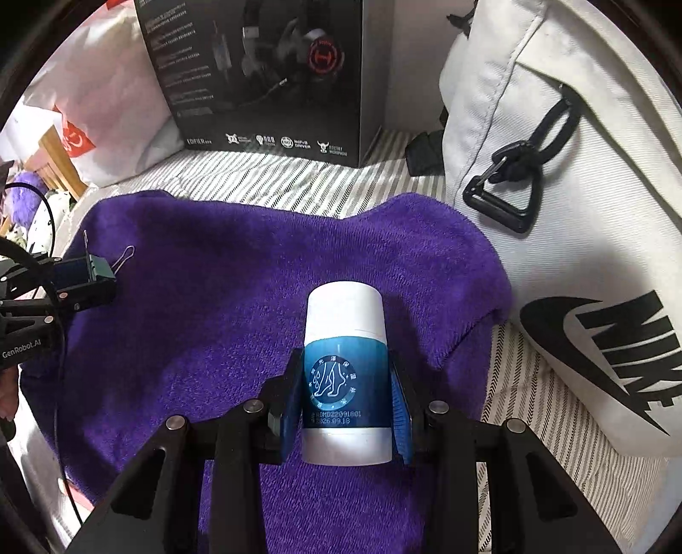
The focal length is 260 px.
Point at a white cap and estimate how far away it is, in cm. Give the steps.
Pixel: (342, 308)
Edge pixels: (307, 313), (383, 312)
Size in pixels = √((383 - 307)² + (313 - 312)²) = 76 px
Actual size ≈ 3.2 cm
Distance from the camera = focal length · actual size / size in pixels = 260 · 3.2 / 76 = 10.9 cm
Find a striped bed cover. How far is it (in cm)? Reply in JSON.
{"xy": [204, 170], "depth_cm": 21.7}
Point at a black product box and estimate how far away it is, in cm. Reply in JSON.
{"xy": [287, 77], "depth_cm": 14.0}
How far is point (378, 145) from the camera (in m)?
0.223
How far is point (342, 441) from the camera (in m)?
0.079
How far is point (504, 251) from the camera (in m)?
0.106
